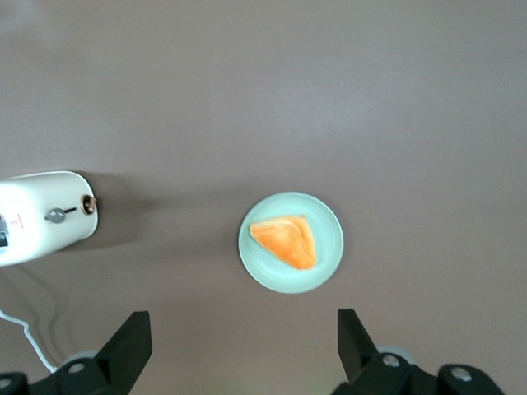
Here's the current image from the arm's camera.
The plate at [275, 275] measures 20.1 centimetres across.
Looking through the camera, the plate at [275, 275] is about 62.8 centimetres away.
